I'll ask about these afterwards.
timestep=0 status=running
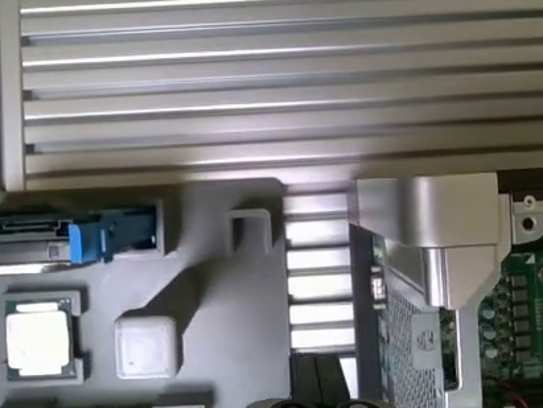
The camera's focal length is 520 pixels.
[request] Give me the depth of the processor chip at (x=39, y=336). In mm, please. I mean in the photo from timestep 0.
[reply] ~362 millimeters
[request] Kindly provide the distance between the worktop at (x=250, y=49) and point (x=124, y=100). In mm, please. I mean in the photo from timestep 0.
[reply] ~100 millimeters
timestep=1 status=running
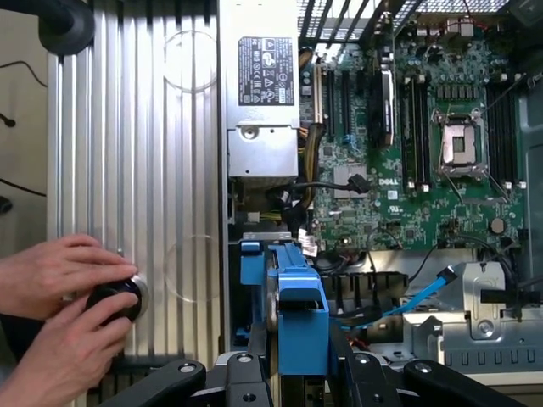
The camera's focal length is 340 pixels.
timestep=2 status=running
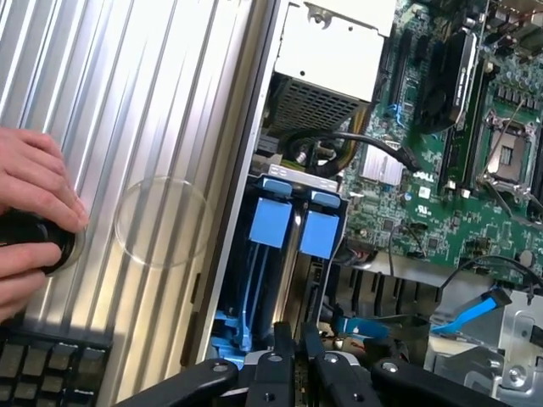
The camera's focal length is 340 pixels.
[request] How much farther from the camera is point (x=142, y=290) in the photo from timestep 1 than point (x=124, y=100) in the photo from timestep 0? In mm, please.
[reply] 68 millimeters
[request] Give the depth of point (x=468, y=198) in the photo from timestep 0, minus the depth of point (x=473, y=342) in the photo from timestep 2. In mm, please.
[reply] -89 millimeters
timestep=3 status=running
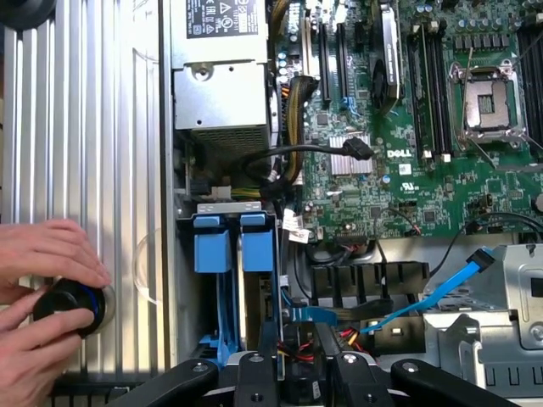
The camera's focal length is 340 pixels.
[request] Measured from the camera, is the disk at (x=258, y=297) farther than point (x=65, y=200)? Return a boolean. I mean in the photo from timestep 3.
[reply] false
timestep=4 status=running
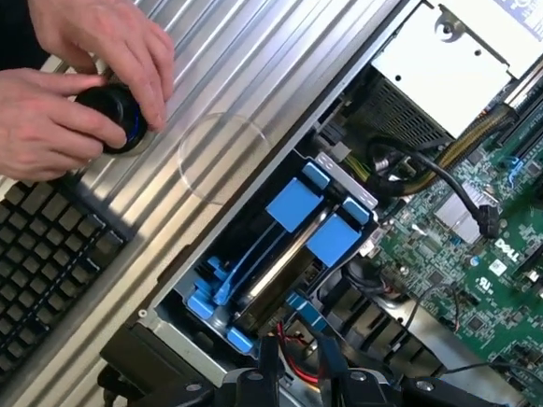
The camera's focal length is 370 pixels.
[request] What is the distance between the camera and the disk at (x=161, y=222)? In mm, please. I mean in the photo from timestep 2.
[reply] ~343 millimeters
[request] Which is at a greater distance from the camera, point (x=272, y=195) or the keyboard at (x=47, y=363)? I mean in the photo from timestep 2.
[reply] the keyboard at (x=47, y=363)
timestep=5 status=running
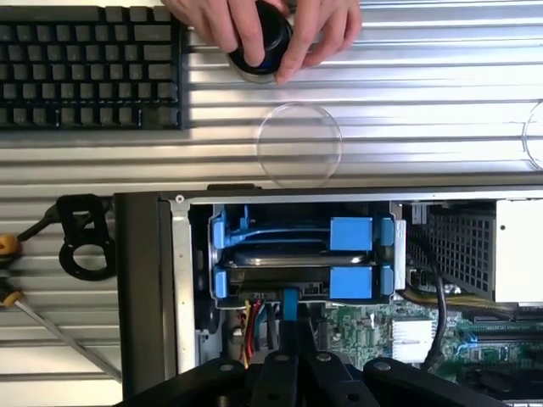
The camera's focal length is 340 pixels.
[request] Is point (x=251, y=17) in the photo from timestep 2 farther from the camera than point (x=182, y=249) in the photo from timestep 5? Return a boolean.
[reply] true
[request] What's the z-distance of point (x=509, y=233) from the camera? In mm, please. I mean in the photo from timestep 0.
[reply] ~211 millimeters
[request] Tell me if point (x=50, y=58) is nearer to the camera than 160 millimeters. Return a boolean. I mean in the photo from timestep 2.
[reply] false
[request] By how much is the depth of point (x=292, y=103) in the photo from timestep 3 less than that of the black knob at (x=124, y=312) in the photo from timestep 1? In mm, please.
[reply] 121 millimeters
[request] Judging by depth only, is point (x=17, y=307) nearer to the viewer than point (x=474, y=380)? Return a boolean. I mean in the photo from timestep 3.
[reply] false
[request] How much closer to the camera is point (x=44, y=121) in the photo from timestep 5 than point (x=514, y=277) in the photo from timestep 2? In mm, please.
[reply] 65 millimeters
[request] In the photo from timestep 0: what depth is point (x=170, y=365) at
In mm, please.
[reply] ~236 millimeters
